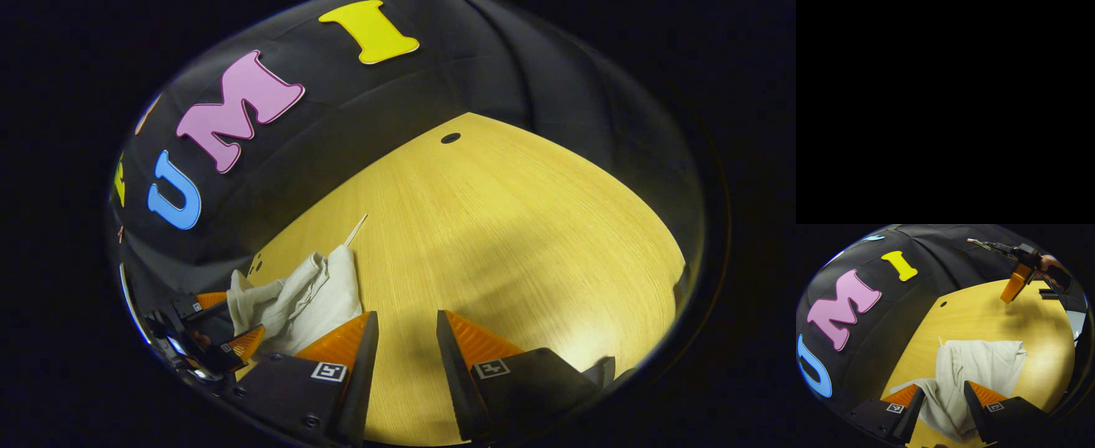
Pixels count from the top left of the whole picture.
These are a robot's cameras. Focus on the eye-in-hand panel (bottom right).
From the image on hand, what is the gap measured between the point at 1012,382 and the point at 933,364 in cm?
28.9

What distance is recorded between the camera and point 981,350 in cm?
23.8

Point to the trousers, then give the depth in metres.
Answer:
(975,370), 0.224 metres

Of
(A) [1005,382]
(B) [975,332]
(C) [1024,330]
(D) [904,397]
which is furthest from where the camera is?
(B) [975,332]

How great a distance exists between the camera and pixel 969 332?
0.353 meters

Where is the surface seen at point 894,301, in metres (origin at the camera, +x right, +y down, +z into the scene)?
(-0.283, -0.219, 0.479)

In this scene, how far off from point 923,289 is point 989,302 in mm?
489

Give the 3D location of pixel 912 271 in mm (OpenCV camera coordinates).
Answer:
(-230, -522, 533)

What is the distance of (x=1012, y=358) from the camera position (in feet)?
0.575

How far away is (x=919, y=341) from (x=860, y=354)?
1.093 feet

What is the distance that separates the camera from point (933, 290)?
0.736 metres

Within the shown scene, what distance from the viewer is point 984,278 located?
2.243 ft

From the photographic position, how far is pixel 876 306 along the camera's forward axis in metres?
0.389

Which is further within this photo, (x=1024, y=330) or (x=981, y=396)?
(x=1024, y=330)

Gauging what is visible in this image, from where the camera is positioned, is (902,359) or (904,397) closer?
(904,397)

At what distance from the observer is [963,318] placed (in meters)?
0.426

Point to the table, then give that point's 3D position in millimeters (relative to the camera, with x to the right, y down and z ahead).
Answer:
[981,318], at (137, -80, 361)

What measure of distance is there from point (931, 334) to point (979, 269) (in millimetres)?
755

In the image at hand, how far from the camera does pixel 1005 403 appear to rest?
2.30 inches
